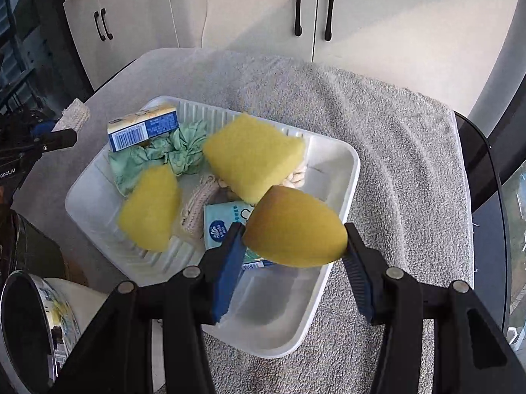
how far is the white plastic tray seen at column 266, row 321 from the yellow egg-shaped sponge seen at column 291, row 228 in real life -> 10.4 cm
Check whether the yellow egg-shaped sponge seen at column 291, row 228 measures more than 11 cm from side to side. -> No
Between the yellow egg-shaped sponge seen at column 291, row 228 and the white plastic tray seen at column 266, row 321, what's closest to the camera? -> The yellow egg-shaped sponge
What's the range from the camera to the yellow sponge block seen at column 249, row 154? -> 17.6 cm
